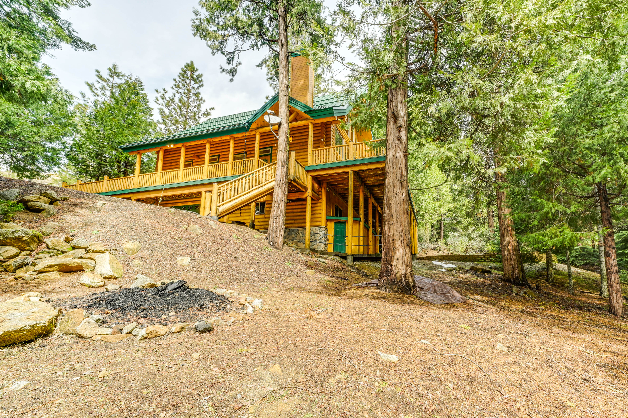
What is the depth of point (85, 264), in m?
5.238
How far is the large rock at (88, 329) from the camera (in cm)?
316.8
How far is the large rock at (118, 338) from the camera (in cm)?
312.3
